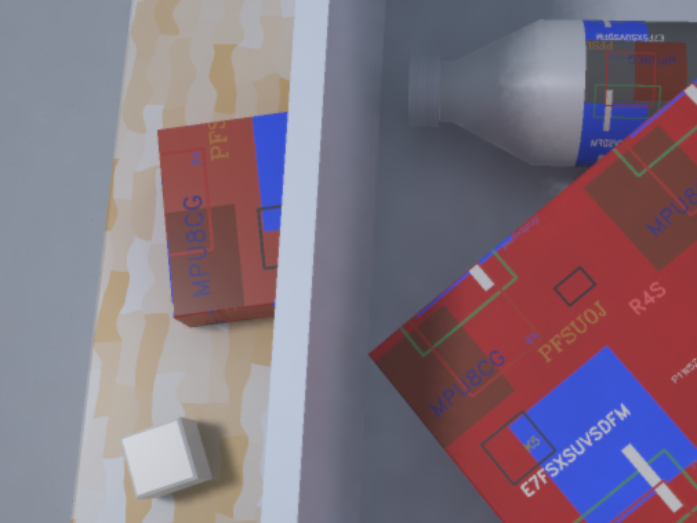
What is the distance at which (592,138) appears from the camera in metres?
0.402

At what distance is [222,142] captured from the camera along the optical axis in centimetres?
44.3

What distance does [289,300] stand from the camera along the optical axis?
0.913ft

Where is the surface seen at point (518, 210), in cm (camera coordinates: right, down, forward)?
(7.8, -2.3, 44.7)

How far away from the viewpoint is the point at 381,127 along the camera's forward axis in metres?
0.463

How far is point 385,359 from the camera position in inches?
13.38

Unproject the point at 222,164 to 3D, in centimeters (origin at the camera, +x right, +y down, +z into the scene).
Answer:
(-5.5, -4.2, 44.1)

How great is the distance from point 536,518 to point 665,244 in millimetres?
101

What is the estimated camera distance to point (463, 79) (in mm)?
416

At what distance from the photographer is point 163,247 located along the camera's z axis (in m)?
0.466

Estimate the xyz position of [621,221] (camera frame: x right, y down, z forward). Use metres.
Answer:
(0.093, -0.014, 0.330)

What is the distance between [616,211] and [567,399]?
0.066 meters

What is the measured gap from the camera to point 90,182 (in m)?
1.378

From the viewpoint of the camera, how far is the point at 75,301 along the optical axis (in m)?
1.343
